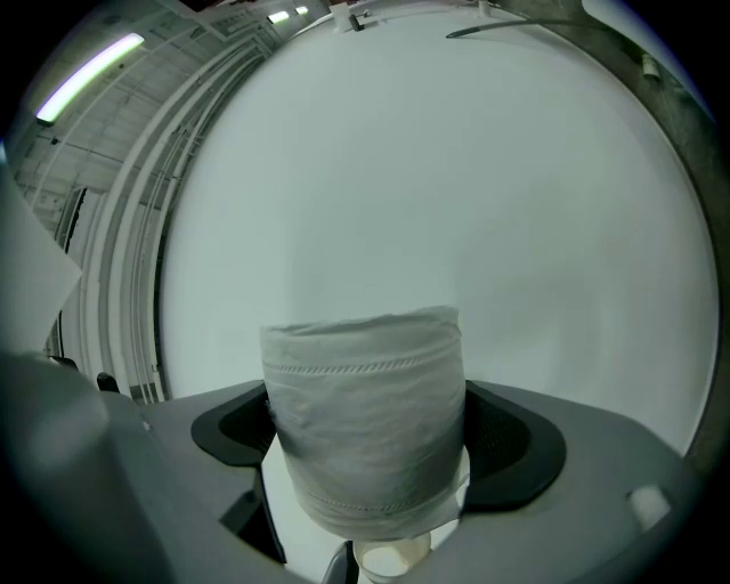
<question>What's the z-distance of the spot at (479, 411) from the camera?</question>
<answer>roughly 6.6 cm</answer>
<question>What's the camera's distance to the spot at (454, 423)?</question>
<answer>roughly 7.3 cm</answer>
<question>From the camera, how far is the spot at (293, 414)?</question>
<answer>roughly 6.8 cm</answer>
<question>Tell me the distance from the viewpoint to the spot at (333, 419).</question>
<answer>roughly 6.4 cm</answer>
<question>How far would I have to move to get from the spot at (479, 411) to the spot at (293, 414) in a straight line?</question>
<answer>roughly 9.1 cm</answer>
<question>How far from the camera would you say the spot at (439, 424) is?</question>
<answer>roughly 6.8 cm</answer>
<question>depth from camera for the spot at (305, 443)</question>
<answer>roughly 6.5 cm</answer>
